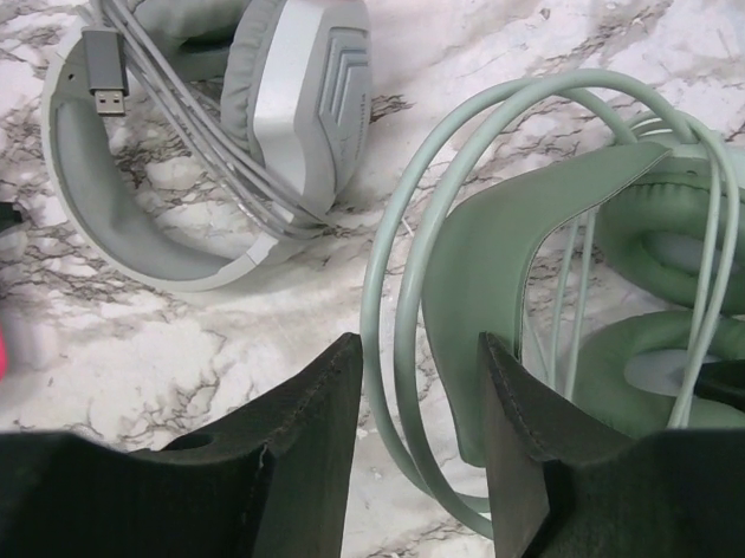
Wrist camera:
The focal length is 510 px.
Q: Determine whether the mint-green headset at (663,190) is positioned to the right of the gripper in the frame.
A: yes
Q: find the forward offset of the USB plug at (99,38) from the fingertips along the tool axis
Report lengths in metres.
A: 0.179 metres
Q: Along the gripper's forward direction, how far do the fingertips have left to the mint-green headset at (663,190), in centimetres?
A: 8.2 centimetres
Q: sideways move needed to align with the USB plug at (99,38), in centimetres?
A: left 16.6 centimetres
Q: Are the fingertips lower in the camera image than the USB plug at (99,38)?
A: yes
